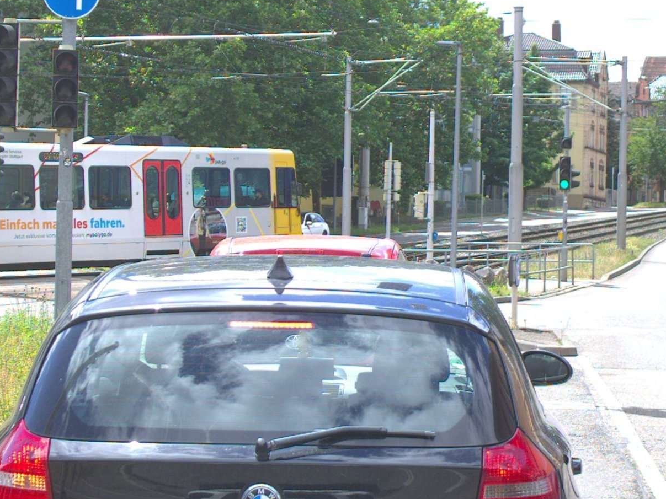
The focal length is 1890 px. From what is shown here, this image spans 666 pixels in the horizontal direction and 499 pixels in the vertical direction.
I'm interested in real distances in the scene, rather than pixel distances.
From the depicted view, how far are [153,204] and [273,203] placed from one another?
545cm

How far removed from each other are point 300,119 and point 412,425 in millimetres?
71222

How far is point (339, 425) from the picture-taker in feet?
16.5

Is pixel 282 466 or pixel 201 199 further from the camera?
pixel 201 199

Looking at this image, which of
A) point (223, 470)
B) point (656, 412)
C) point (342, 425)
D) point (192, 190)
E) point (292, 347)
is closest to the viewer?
point (223, 470)

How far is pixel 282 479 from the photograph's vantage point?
436cm

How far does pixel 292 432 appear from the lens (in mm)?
4591

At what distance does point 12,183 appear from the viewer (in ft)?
132

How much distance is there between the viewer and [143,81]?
3073 inches

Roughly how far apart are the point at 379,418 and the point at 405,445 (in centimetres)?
43

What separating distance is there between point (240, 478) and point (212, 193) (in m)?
47.9

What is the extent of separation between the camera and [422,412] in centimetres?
501

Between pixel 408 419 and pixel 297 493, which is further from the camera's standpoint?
pixel 408 419

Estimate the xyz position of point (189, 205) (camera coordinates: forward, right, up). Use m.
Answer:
(51.37, -3.90, 1.19)

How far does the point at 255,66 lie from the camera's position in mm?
71178

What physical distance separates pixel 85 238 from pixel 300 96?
2751 cm

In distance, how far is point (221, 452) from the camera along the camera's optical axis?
14.8 ft

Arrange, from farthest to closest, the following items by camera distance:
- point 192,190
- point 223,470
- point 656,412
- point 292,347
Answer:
point 192,190 → point 656,412 → point 292,347 → point 223,470

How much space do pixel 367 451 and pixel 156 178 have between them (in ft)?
152

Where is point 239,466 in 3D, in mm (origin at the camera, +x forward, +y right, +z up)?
(4373, -216, -500)

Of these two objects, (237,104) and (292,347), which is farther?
(237,104)

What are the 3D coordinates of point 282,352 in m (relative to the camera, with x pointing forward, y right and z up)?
(4.69, -0.12, -0.25)

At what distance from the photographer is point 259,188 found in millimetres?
53579
